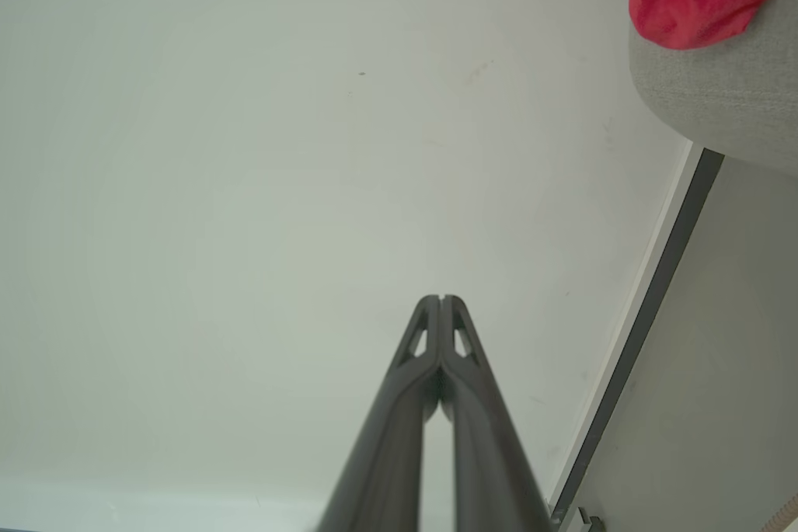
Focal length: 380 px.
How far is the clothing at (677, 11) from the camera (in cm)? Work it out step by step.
Real size ≈ 6.4 cm
Endpoints: (629, 11), (756, 11)
Size in pixels = 756 − 629 = 127 px
Depth = focal length × real size ÷ size in pixels = 380 × 6.4 ÷ 127 = 19.1 cm
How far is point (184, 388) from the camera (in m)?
0.798
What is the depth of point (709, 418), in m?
0.624
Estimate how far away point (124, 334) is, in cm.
72.6
